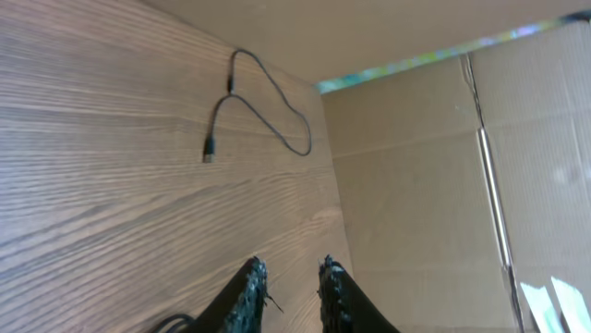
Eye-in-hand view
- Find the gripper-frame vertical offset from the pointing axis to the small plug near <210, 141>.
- down: 94 millimeters
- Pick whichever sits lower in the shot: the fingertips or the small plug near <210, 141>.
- the fingertips
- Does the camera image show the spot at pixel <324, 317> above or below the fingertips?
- below
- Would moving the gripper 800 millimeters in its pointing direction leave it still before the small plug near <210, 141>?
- no
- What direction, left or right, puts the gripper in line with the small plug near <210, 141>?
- left
